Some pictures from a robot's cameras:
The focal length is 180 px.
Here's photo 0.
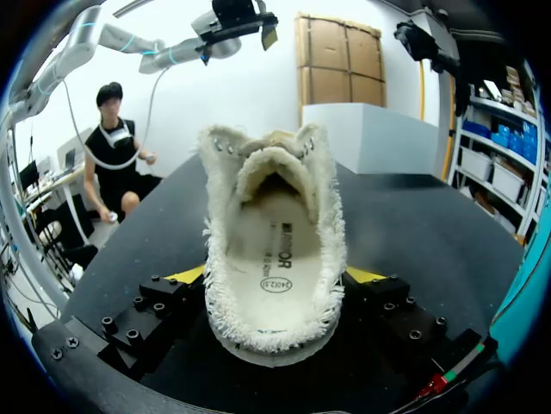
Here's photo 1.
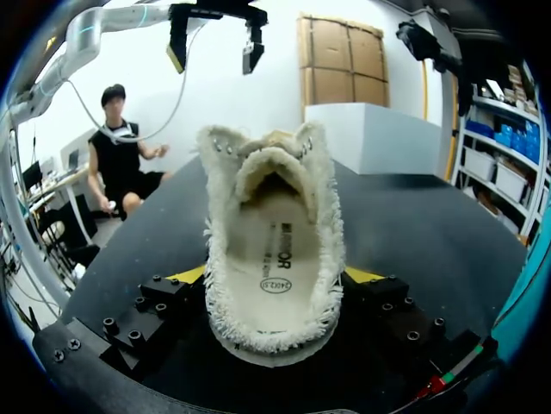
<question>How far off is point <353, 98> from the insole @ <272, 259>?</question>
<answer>154.4 cm</answer>
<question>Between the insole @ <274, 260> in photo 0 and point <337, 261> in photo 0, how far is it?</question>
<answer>3.7 cm</answer>
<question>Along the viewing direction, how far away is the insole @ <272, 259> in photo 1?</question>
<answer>10.6 cm</answer>
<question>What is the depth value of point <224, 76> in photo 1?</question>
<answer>115.7 cm</answer>
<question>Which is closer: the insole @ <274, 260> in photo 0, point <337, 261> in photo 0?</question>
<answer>point <337, 261> in photo 0</answer>
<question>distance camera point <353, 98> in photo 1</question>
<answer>120.9 cm</answer>
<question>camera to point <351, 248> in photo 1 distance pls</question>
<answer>14.8 cm</answer>
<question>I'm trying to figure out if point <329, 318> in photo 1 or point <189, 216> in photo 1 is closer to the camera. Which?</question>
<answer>point <329, 318> in photo 1</answer>
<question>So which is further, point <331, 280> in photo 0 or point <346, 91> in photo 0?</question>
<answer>point <346, 91> in photo 0</answer>
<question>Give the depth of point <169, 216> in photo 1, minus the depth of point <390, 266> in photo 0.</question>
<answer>7.7 cm</answer>
